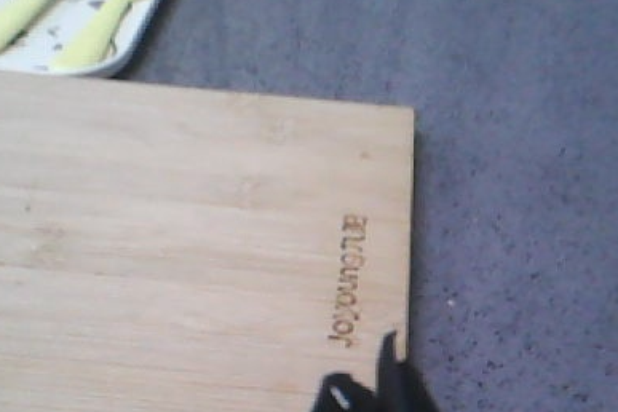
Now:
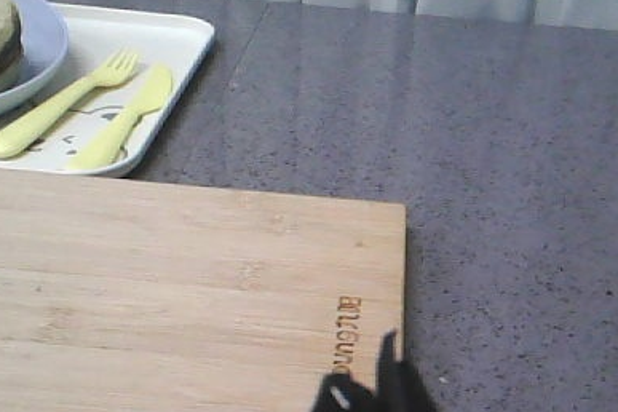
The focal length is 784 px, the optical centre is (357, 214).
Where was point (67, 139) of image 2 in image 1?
[53, 32]
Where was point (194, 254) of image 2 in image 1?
[190, 167]
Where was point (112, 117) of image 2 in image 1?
[99, 5]
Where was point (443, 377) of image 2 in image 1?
[451, 300]
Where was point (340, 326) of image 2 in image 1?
[345, 248]
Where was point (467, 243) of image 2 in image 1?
[479, 149]
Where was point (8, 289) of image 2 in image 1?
out of view
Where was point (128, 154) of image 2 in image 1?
[118, 49]
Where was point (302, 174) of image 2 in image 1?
[304, 71]
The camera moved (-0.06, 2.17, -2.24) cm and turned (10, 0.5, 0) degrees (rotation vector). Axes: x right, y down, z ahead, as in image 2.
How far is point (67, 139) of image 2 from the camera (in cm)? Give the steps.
In image 1: (53, 32)
Lens distortion: small
Corrected for the turn = (53, 32) rotated by (-10, -0.5, 0) degrees = (53, 172)
Parallax in y = 172 - 139 = 33 px
Pixels from centre = 172 - 214 = -42 px
Depth = (focal length * move down - pixels from centre * move ahead) / parallax = (784 * 2.17 - (-42) * (-2.24)) / 33 = (1701.28 - 94.08) / 33 = 1607.2 / 33 = 48.7 cm
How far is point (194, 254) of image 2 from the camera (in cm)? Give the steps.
In image 1: (190, 167)
Lens distortion: small
Corrected for the turn = (190, 167) rotated by (-10, -0.5, 0) degrees = (182, 304)
Parallax in y = 304 - 254 = 50 px
Pixels from centre = 304 - 214 = 90 px
Depth = (focal length * move down - pixels from centre * move ahead) / parallax = (784 * 2.17 - 90 * (-2.24)) / 50 = (1701.28 - (-201.6)) / 50 = 1902.88 / 50 = 38.1 cm
